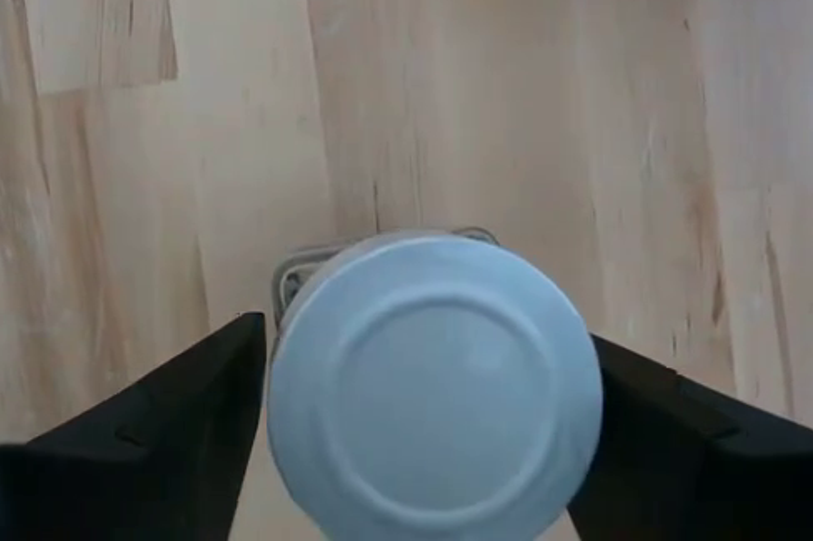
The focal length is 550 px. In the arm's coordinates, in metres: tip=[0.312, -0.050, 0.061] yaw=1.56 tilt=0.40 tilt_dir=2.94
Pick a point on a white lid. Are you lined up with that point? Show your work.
White lid: pixel (437, 382)
Going straight down, the gripper lands at: (395, 334)
Error right in the image ≈ -0.001 m
Error up in the image ≈ -0.001 m
Image right, in the arm's axes = (cos(yaw), sin(yaw)) = (cos(1.56), sin(1.56)) = (0.011, 1.000)
Image up, in the arm's axes = (-sin(yaw), cos(yaw)) = (-1.000, 0.011)
Move = error right × image right + error up × image up = -0.001 × (0.011, 1.000) + (-0.001) × (-1.000, 0.011) = (0.001, -0.001) m
Target = tip + move = (0.312, -0.050) + (0.001, -0.001) = (0.313, -0.051) m
Length of the move = √(0.001² + (-0.001)²) = 0.001 m
Lined up (within 0.02 m)? 0.001 < 0.02, so yes
